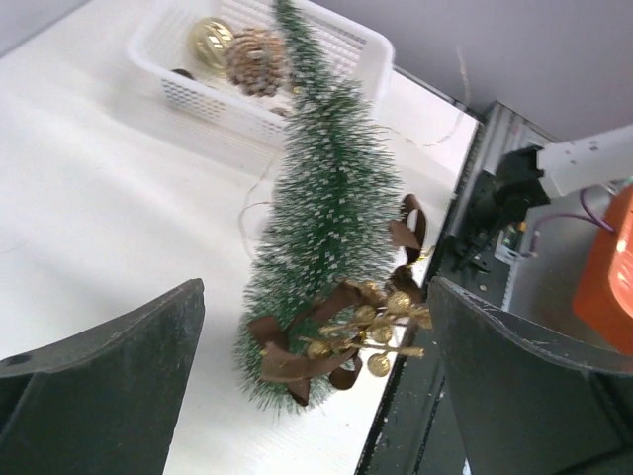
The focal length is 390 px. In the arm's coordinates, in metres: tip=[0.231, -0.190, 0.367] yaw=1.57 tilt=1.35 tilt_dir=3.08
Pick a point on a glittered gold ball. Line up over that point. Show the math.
Glittered gold ball: at (379, 365)
Where the gripper would land: (271, 347)
Error right in the image ~ 0.061 m
Error up in the image ~ -0.015 m
Image right, in the arm's axes = (cos(yaw), sin(yaw)) = (cos(1.57), sin(1.57)) = (0.001, 1.000)
Image up, in the arm's axes = (-sin(yaw), cos(yaw)) = (-1.000, 0.001)
Move = error right * image right + error up * image up = 0.061 * (0.001, 1.000) + (-0.015) * (-1.000, 0.001) = (0.015, 0.061) m
Goal = tip + move = (0.231, -0.190) + (0.015, 0.061) = (0.246, -0.129) m
Length of the move = sqrt(0.015**2 + 0.061**2) = 0.063 m
Lined up to begin with (within 0.02 m)? 0.063 >= 0.02, so no
